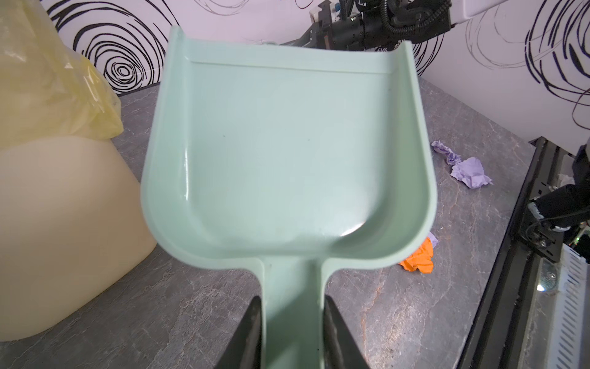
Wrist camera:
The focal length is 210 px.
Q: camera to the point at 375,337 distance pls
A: Depth: 27.3 cm.
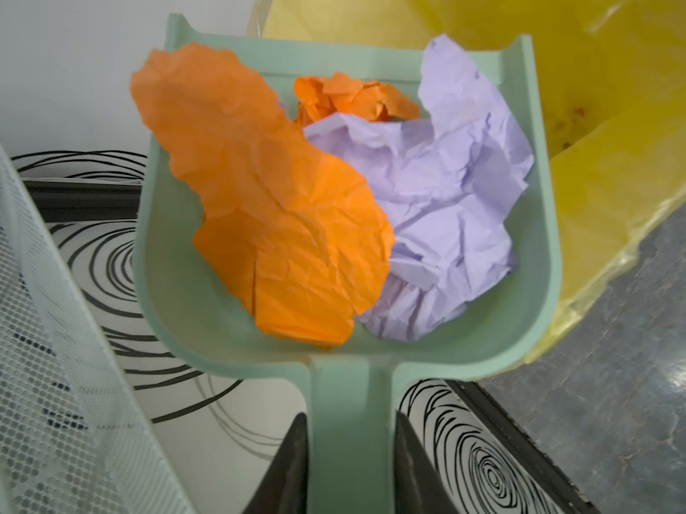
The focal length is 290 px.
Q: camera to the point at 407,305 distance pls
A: Depth: 10.5 cm.
